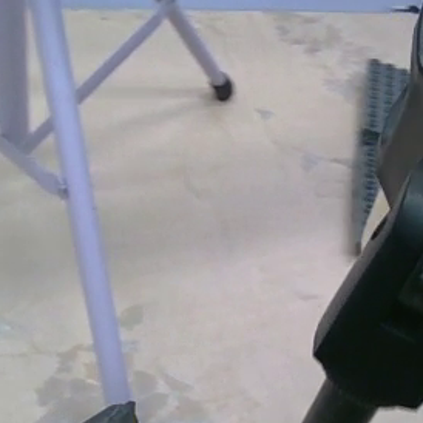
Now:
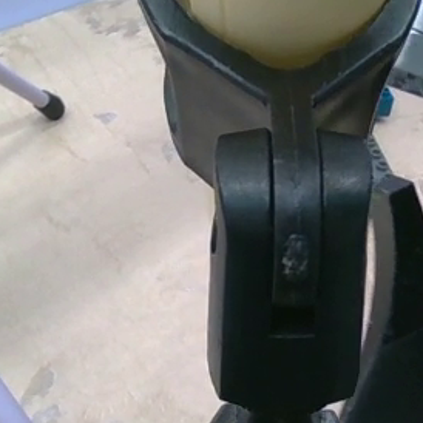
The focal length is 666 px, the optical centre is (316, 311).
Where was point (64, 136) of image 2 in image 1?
[223, 117]
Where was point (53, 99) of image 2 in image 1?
[228, 82]
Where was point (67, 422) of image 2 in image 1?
[141, 359]
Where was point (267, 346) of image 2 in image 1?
moved
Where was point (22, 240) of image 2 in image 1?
[158, 191]
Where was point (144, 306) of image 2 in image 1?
[241, 287]
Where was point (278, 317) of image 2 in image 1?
moved
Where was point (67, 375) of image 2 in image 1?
[154, 320]
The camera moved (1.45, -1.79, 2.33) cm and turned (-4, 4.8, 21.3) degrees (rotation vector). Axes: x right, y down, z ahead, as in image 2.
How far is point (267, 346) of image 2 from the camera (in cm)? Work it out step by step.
Same point in image 1: it moved, so can't triangulate
Depth ≈ 9.4 cm
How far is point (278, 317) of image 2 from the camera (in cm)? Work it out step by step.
Same point in image 1: it moved, so can't triangulate
Depth ≈ 9.2 cm
